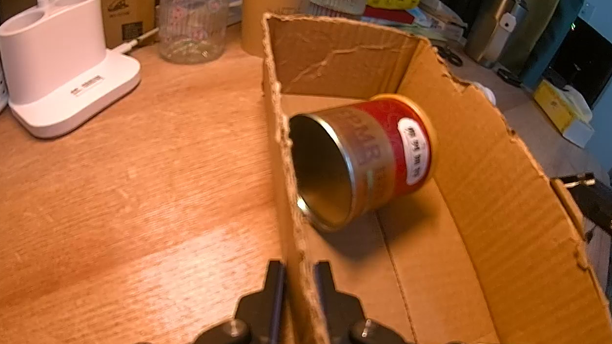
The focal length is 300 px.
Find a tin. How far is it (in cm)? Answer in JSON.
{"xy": [360, 155], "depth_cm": 11.5}
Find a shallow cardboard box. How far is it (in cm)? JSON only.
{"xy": [480, 256], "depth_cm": 15.0}
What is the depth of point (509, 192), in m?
0.13
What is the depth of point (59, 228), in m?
0.12
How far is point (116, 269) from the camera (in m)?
0.12
